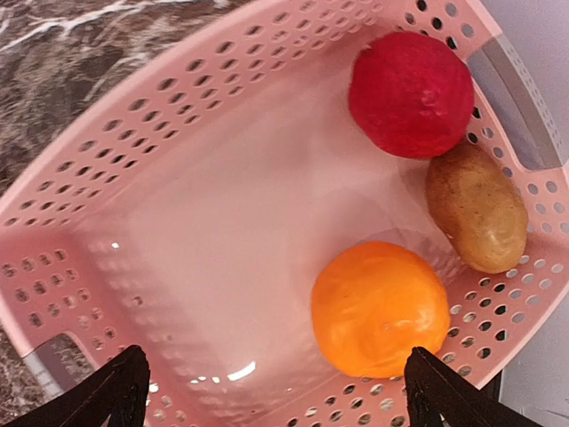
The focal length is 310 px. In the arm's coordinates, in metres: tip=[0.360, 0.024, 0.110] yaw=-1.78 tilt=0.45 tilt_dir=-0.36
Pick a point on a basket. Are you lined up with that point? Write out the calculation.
Basket: at (176, 224)
Going straight down, the gripper lands at: (266, 295)
Offset right in the image ≈ -0.057 m
Offset up in the image ≈ 0.045 m
Image right, in the arm's axes = (cos(yaw), sin(yaw)) = (cos(-1.78), sin(-1.78)) = (-0.208, -0.978)
Image up, in the arm's axes = (-sin(yaw), cos(yaw)) = (0.978, -0.208)
Move = offset right × image right + offset up × image up = -0.057 × (-0.208, -0.978) + 0.045 × (0.978, -0.208) = (0.056, 0.046) m
Target = tip + move = (0.360, 0.024) + (0.056, 0.046) = (0.416, 0.070) m
Length of the move = √(0.056² + 0.046²) = 0.072 m
Lined up (within 0.02 m)? 0.072 ≥ 0.02, so no
